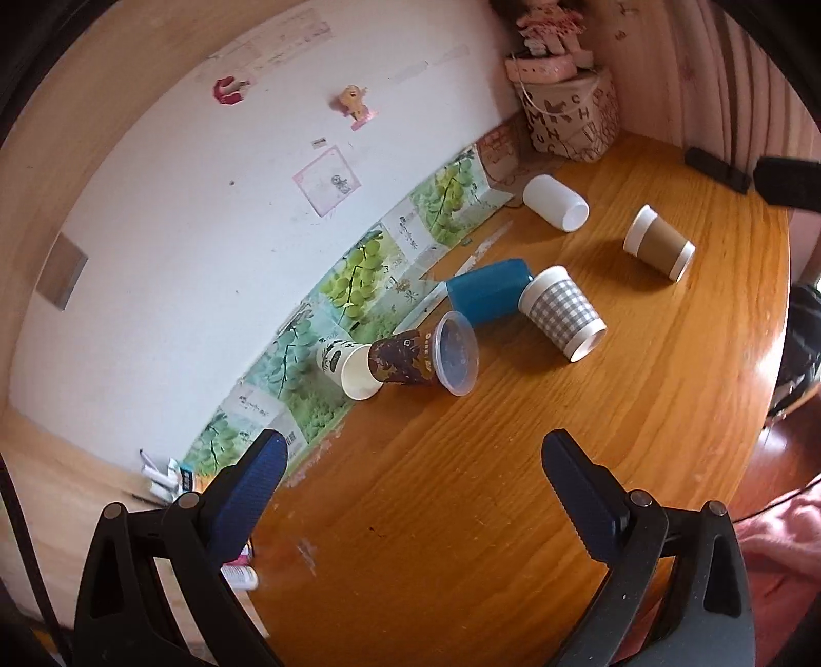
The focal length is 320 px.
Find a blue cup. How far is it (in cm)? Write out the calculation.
Position in the image: (488, 292)
Edge pixels: (483, 267), (500, 317)
Apparent size = sqrt((500 - 483)**2 + (317 - 267)**2) = 53 px
Real size ~ 6.4 cm
Distance = focal length * real size / apparent size = 320 * 6.4 / 53 = 38.6 cm
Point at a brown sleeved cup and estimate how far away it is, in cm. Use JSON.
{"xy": [659, 249], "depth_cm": 26.5}
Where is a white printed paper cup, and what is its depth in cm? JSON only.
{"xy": [349, 367], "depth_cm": 37.4}
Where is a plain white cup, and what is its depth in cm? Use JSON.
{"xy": [556, 203], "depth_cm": 37.3}
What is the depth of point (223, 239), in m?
0.310
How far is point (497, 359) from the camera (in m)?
0.359
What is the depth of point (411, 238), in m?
0.478
